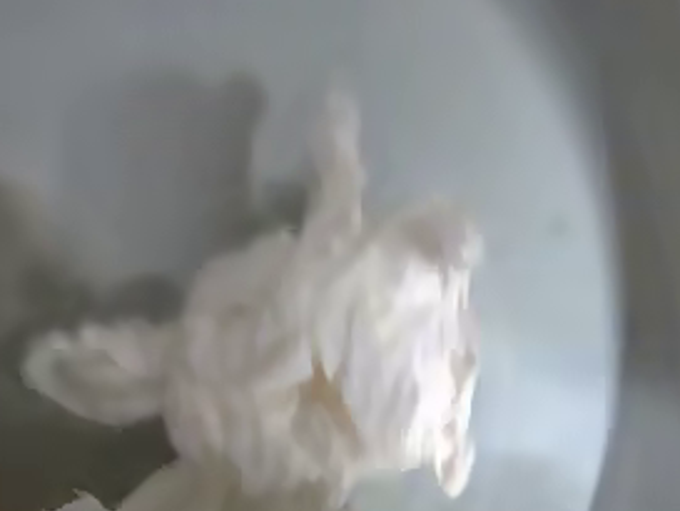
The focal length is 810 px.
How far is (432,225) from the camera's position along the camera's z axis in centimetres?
12.8

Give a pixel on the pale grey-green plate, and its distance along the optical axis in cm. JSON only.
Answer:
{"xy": [606, 170], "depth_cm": 13.2}

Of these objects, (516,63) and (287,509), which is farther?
(516,63)

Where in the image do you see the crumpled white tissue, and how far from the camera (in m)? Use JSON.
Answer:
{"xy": [307, 405], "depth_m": 0.113}

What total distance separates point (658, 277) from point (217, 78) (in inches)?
3.01

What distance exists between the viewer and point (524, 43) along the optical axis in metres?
0.130

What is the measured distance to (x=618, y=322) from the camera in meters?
0.132

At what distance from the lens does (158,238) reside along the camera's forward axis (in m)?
0.127

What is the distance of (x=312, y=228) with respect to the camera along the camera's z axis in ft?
0.404

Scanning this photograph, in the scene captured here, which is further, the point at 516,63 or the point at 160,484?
the point at 516,63

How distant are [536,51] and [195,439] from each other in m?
0.078

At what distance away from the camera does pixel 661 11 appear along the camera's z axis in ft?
0.415

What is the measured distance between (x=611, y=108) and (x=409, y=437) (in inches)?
2.36

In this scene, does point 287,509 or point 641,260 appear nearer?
point 287,509

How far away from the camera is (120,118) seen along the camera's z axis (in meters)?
0.127

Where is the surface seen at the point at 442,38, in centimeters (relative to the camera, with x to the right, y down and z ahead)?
(1.6, -3.3, 13.0)

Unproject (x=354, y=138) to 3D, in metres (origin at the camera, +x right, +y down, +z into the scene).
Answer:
(0.002, -0.018, 0.132)

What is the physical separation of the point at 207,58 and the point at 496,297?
59mm

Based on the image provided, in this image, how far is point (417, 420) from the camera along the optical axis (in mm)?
119
